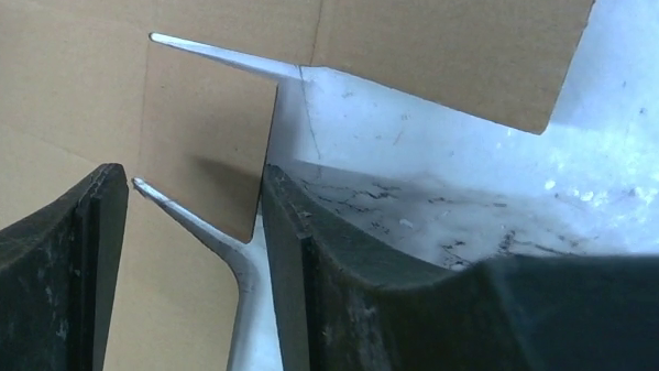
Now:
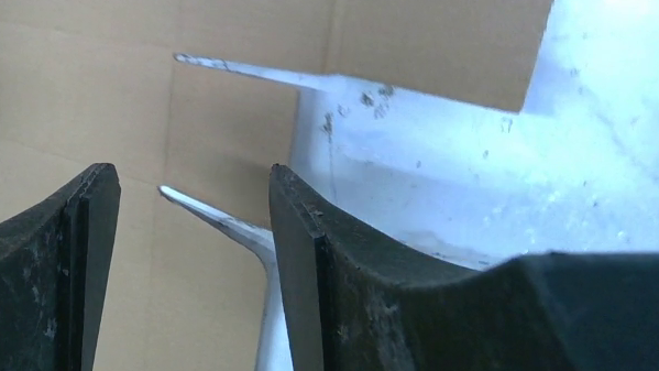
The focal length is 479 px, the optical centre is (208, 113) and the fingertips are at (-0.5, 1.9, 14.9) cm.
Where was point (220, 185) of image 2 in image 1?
[192, 182]
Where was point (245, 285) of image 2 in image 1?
[220, 292]
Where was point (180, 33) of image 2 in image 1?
[155, 9]
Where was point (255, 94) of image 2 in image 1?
[232, 84]
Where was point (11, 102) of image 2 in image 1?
out of view
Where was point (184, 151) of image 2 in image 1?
[157, 142]
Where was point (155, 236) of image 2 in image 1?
[131, 236]
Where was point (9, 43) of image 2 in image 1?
out of view
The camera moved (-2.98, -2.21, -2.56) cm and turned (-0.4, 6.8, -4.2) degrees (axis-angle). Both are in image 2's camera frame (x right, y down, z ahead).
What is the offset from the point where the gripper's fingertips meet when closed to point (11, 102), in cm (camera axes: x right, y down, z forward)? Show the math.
In image 1: out of view, so can't triangulate
Depth by eye ≈ 24.3 cm
Right of the camera = (x − centre x) × depth ÷ focal length = (11 − 208) × 24.3 ÷ 479 = -10.0 cm
Down from the camera = (y − centre y) × depth ÷ focal length = (102 − 113) × 24.3 ÷ 479 = -0.6 cm
From the fingertips = (right, down, depth) − fingertips = (-10.0, -0.6, 24.3) − (-0.5, 1.9, 14.9) = (-9.5, -2.5, 9.4) cm
Between the fingers? no
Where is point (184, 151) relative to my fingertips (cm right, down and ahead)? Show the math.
In image 1: (157, 142)
Lens distortion: small
With the camera's turn undone = (157, 142) rotated by (0.4, -6.8, 4.2) degrees = (97, 133)
Parallax in x = 97 − 184 = -87 px
Pixels from centre = 97 − 208 = -111 px
Depth = (focal length × move right − pixels from centre × move ahead) ÷ parallax = (479 × (-2.98) − (-111) × (-2.56)) ÷ (-87) = (-1427.42 − 284.16) ÷ (-87) = -1711.58 ÷ (-87) = 19.7 cm
Right of the camera = (x − centre x) × depth ÷ focal length = (184 − 208) × 19.7 ÷ 479 = -1.0 cm
Down from the camera = (y − centre y) × depth ÷ focal length = (151 − 113) × 19.7 ÷ 479 = 1.6 cm
From the fingertips = (right, down, depth) − fingertips = (-1.0, 1.6, 19.7) − (-0.5, 1.9, 14.9) = (-0.5, -0.3, 4.8) cm
Between the fingers? no
